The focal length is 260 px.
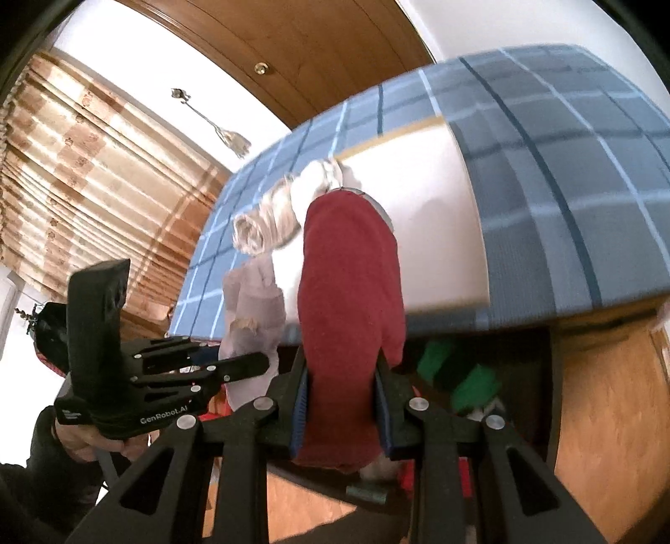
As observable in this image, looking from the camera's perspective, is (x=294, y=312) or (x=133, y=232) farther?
(x=133, y=232)

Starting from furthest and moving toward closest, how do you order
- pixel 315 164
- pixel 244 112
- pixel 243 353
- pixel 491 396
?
pixel 244 112
pixel 315 164
pixel 491 396
pixel 243 353

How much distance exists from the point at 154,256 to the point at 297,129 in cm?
152.1

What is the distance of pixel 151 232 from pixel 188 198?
40.7cm

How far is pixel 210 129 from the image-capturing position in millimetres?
1069

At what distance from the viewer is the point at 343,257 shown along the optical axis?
112 millimetres

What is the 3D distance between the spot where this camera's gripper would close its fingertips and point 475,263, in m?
0.14

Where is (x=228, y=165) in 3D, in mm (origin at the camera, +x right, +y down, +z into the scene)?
(-627, -706, 1273)

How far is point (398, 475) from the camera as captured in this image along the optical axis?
0.25 metres

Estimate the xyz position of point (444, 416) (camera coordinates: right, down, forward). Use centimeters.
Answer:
(3.3, 4.0, 7.1)

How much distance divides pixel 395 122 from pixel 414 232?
240 millimetres

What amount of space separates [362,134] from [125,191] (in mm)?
1509

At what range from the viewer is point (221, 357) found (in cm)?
18.3

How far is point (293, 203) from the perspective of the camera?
0.33 metres

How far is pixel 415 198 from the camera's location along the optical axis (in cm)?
26.5

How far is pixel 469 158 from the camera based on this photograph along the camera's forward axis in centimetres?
24.3

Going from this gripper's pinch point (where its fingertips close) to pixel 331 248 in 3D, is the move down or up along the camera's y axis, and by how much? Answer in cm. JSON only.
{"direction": "up", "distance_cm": 5.4}

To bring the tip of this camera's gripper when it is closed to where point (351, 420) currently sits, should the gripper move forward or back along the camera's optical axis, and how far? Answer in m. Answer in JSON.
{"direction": "back", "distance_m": 0.032}

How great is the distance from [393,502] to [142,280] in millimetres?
2222

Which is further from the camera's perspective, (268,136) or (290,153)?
(268,136)

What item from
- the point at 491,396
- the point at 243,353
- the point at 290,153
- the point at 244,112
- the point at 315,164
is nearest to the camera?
the point at 243,353

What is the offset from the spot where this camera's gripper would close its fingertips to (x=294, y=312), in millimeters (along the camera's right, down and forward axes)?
(-53, -9, 175)

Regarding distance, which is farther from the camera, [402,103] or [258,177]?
[258,177]

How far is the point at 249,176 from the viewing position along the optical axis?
0.65 meters

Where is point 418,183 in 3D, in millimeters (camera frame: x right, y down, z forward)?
(91, -121, 270)

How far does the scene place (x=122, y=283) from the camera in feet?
0.46

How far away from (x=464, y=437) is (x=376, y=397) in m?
0.04
